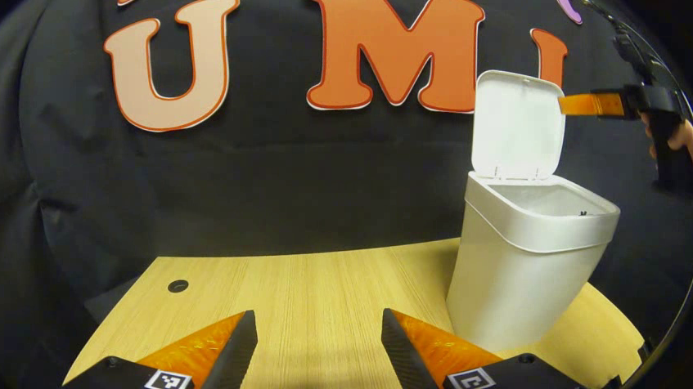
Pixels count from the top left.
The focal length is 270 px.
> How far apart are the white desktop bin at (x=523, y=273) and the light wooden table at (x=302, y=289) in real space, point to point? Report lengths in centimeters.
~37.8 cm.
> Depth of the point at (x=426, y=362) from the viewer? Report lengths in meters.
~0.082 m.
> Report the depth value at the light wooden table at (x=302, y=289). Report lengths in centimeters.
~46.0 cm.
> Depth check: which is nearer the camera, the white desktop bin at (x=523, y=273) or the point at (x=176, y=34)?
The white desktop bin at (x=523, y=273).
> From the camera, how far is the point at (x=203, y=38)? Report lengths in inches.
~13.0 in.
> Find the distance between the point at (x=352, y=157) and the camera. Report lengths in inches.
~19.1 in.
